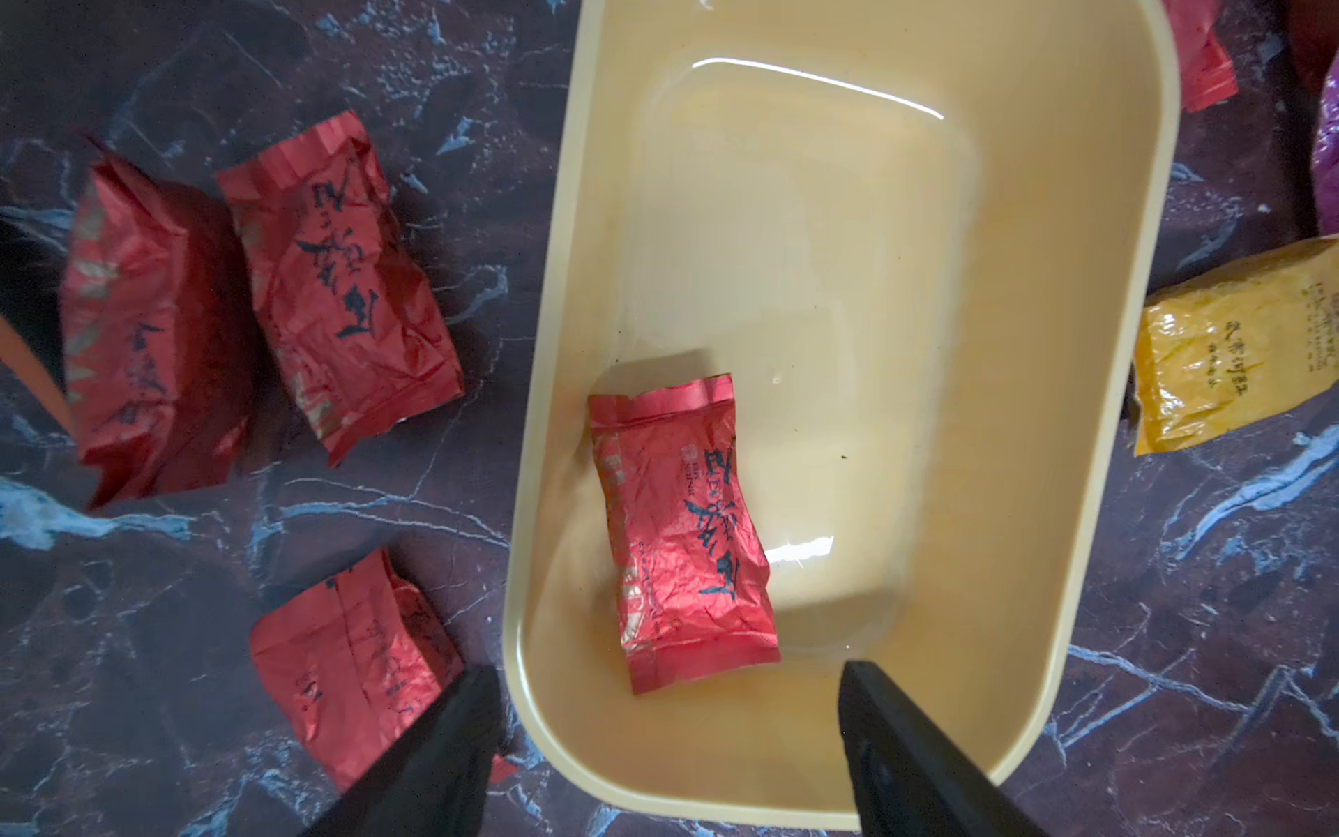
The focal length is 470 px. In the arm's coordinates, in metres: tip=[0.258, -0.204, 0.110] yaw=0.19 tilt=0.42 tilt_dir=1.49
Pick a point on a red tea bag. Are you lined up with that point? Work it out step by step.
Red tea bag: at (694, 608)
Where the gripper would land: (646, 567)
Error right in the picture ≈ 0.016 m
Error up in the picture ≈ -0.013 m
Picture right, in the arm's axes = (cos(yaw), sin(yaw)) = (cos(0.19), sin(0.19)) = (0.982, 0.189)
Picture up, in the arm's axes = (-sin(yaw), cos(yaw)) = (-0.189, 0.982)
Move = error right × picture right + error up × picture up = 0.016 × (0.982, 0.189) + (-0.013) × (-0.189, 0.982) = (0.018, -0.010) m
Goal = tip + move = (0.258, -0.204) + (0.018, -0.010) = (0.276, -0.214) m
Distance to move = √(0.018² + (-0.010)²) = 0.021 m
Lined up (within 0.02 m)? 0.021 ≥ 0.02, so no
